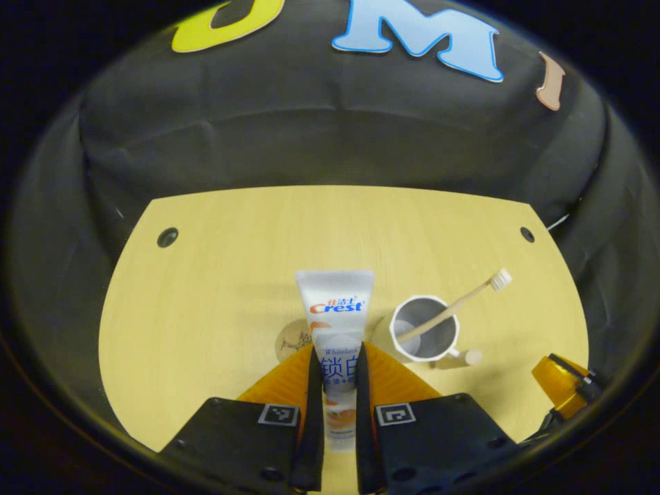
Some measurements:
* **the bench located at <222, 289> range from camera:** 30 centimeters
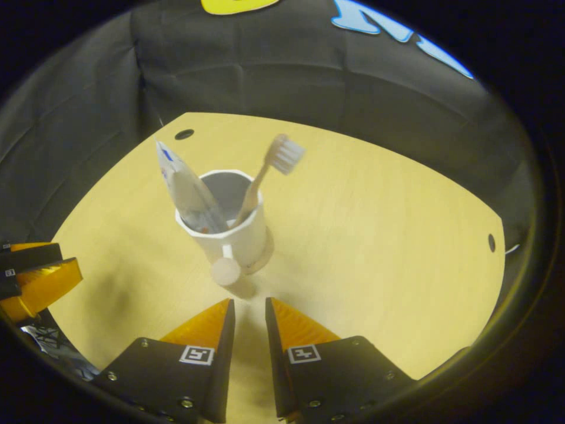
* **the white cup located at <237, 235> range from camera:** 14 centimeters
